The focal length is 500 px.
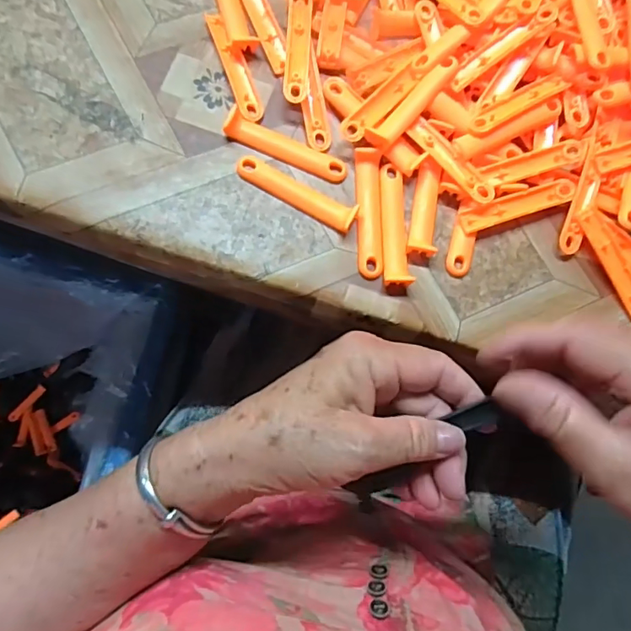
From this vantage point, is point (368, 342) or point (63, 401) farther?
point (63, 401)

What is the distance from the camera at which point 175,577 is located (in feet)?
0.862

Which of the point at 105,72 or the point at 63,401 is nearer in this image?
the point at 105,72

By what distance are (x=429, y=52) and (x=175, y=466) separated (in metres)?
0.277

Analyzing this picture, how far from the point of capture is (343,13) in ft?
1.015

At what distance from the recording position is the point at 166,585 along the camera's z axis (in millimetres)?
258

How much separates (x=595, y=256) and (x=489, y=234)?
6.6cm

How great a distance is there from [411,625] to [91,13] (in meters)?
0.403

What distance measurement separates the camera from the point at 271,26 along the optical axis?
0.308 m

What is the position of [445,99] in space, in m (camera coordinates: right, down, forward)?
(0.080, -0.132, 0.301)

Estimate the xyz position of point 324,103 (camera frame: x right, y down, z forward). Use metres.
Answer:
(0.005, -0.130, 0.302)

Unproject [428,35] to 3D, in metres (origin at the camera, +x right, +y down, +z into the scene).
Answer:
(0.072, -0.179, 0.312)

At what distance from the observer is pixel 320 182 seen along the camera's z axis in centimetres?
30.1

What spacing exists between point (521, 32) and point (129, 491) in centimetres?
33.9

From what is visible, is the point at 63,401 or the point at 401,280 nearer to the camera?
the point at 401,280

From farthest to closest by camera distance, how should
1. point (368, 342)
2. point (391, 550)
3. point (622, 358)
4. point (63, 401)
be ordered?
point (63, 401), point (391, 550), point (368, 342), point (622, 358)

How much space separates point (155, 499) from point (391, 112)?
24.8cm

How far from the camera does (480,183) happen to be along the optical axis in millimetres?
293

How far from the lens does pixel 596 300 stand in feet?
0.996

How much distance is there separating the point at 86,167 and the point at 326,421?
201 mm

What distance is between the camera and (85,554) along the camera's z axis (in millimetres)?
232

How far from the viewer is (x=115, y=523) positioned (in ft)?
0.762

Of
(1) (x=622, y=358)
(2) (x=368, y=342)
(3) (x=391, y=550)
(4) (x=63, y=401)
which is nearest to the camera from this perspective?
(1) (x=622, y=358)
